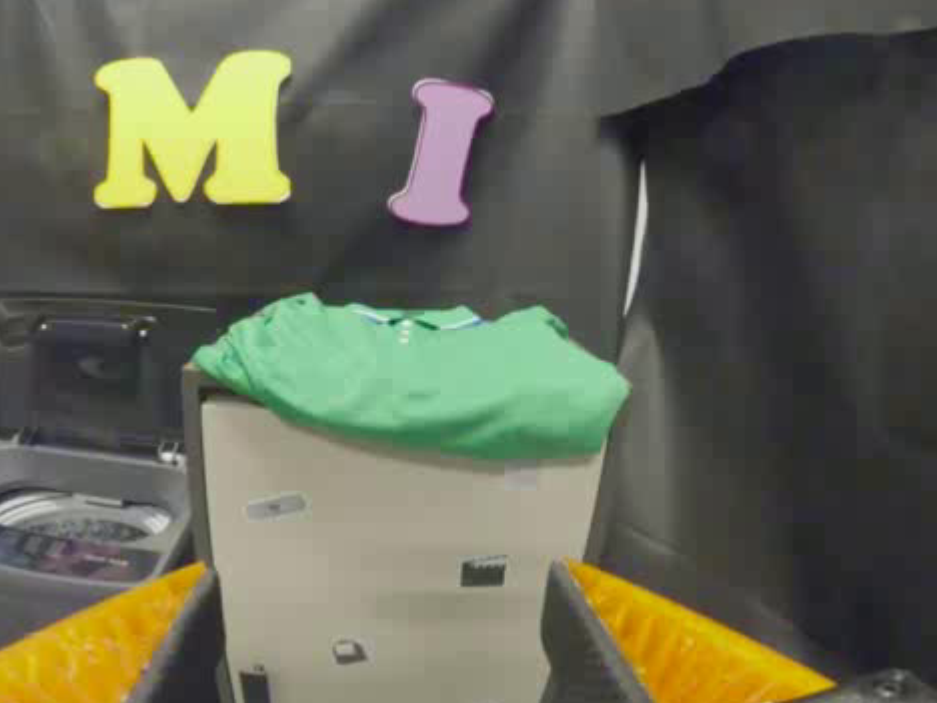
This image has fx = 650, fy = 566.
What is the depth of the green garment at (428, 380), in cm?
54.0
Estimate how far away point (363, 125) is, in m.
1.067
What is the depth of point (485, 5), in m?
1.025
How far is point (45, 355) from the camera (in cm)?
79.5
